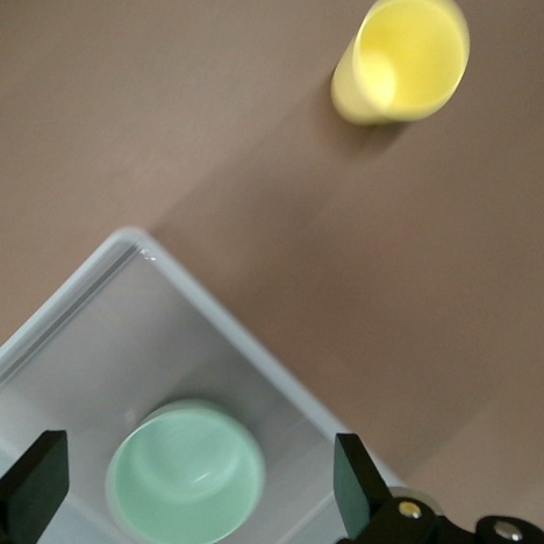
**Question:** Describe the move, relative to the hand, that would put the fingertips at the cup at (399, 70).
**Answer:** Right: 0.143 metres, up: 0.203 metres, forward: 0.209 metres.

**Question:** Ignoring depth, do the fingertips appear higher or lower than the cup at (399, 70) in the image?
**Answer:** Lower.

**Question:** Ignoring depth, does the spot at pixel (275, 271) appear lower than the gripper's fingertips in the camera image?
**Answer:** No.

